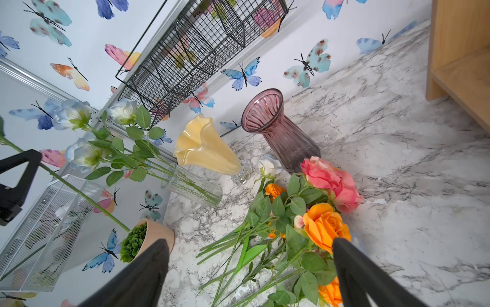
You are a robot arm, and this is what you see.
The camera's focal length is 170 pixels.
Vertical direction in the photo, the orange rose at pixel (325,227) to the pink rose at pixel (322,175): up.
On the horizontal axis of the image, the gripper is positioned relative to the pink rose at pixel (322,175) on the left.
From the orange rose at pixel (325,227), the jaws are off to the left as seen in the photo.
